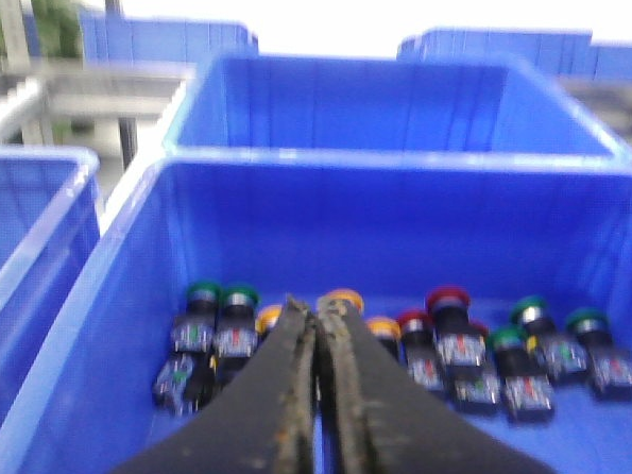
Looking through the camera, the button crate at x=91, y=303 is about 11.6 inches away.
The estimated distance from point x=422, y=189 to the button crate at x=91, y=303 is 11.0 inches.
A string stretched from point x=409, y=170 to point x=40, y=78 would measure 35.2 inches.
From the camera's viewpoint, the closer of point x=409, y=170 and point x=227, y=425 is point x=227, y=425.
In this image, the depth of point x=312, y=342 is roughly 4.5 inches.
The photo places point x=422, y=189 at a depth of 17.8 inches.
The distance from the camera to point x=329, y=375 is 4.4 inches.
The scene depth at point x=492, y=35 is 56.0 inches.
